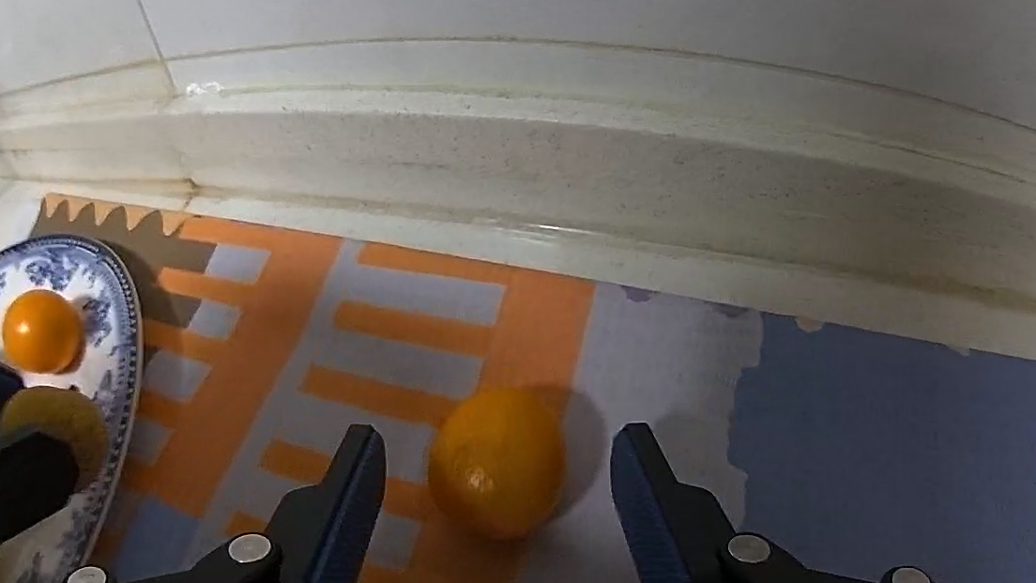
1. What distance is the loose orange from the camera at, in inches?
4.6 inches.
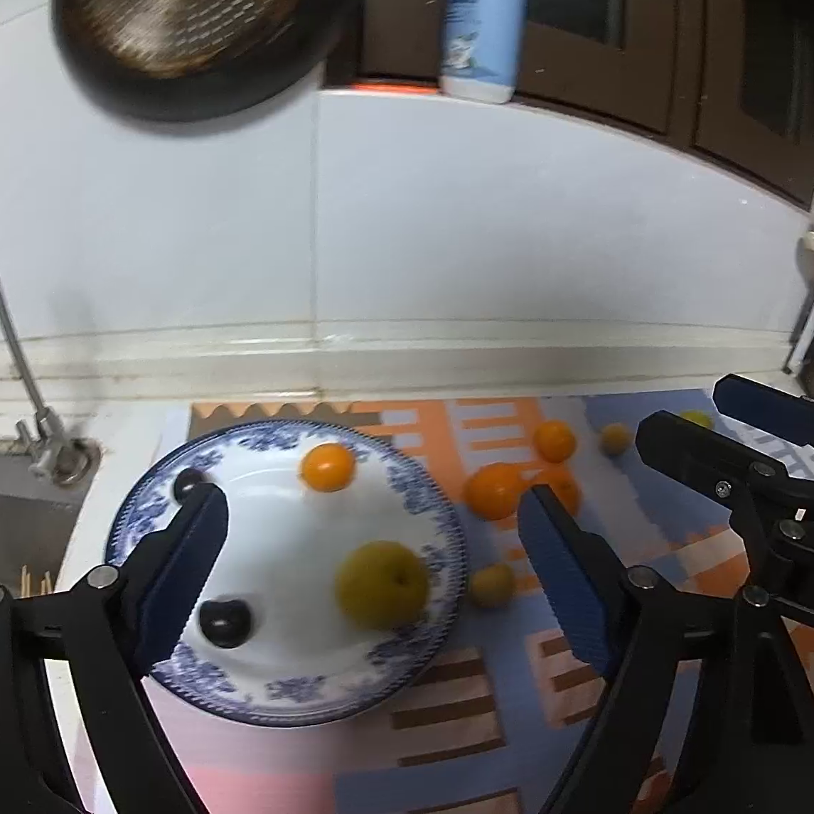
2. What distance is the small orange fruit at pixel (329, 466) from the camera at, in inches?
10.9 inches.
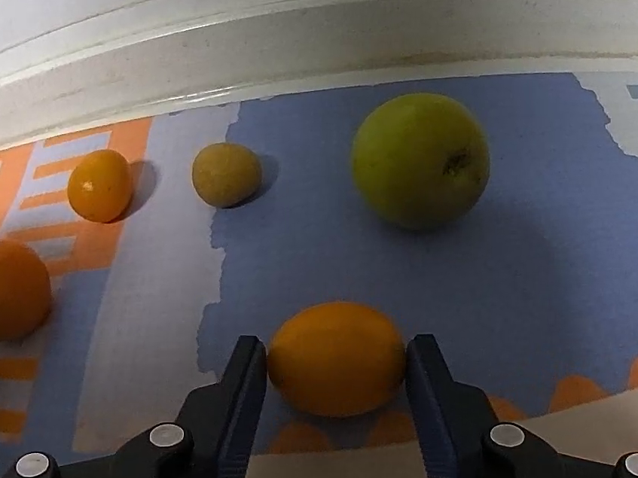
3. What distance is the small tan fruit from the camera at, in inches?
7.0 inches.
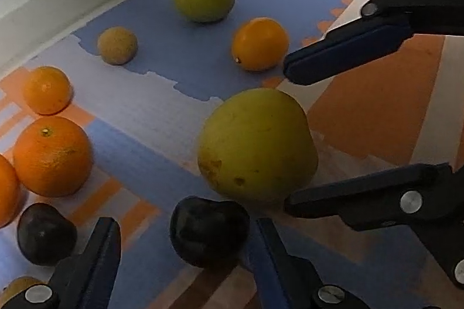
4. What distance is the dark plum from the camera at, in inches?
4.9 inches.
